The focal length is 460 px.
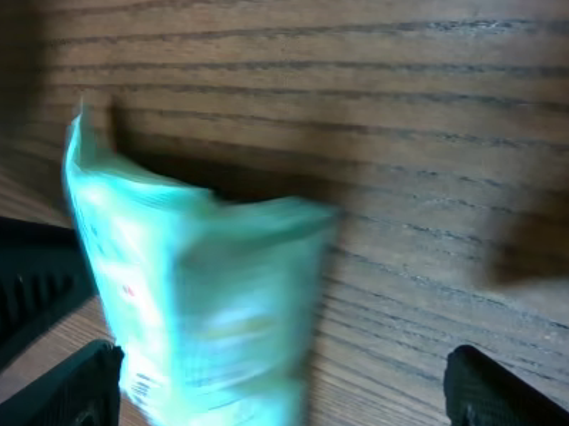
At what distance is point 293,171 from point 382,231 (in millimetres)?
27

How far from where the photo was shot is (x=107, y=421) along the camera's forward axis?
9.1 cm

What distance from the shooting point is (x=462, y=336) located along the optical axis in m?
0.115

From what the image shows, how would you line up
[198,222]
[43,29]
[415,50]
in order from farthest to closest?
[43,29]
[198,222]
[415,50]

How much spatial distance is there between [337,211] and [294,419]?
0.263 feet

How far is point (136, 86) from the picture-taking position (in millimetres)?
129

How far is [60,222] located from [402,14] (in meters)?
0.148

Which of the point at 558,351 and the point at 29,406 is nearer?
the point at 29,406

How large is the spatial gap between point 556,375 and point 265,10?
0.352ft

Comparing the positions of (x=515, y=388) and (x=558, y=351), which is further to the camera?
(x=558, y=351)

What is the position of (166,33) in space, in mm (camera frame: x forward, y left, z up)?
(117, 30, 46)

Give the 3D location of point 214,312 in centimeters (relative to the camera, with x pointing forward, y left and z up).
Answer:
(12.2, 1.8, -2.6)

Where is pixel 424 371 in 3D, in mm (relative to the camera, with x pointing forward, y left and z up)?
(126, -38, -43)

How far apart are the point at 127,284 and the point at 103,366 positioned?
3.5 cm

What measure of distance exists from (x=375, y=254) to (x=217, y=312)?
0.144 feet

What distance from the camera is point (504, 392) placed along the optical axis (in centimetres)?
7.2

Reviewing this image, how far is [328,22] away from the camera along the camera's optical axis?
0.313ft

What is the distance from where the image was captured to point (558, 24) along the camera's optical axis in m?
0.077

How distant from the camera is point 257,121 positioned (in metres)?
0.115

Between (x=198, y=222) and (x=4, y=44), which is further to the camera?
(x=4, y=44)

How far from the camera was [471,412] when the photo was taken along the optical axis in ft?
0.274

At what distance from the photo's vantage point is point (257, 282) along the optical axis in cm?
12.2

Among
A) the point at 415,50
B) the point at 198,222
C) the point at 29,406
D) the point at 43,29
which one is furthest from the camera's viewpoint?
the point at 43,29
